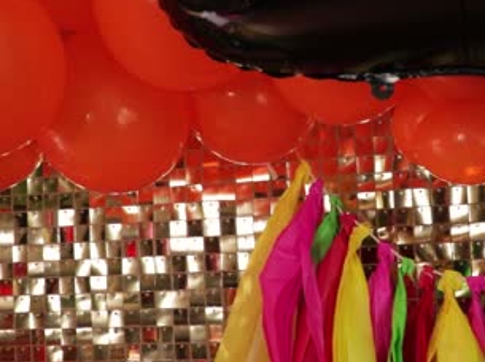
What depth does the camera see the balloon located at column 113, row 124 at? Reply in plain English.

The depth is 2.3 m.

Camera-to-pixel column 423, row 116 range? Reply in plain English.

2.4 m, roughly.

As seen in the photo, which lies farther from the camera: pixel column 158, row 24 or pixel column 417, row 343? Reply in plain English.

It's pixel column 417, row 343.

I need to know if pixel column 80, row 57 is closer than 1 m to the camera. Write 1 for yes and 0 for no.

0

